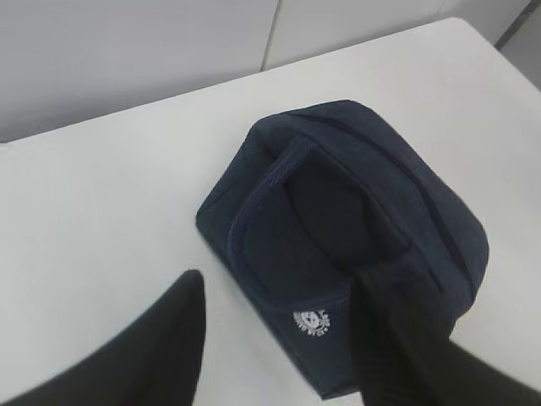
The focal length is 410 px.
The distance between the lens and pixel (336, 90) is 626 mm.
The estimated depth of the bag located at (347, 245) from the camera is 307 mm.
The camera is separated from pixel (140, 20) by 443 mm.
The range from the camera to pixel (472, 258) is 318 mm.
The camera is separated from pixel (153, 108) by 530 mm.
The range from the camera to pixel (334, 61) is 659 mm.
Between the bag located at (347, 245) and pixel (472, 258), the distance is 99 mm.
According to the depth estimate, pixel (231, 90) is 578 mm from the camera.
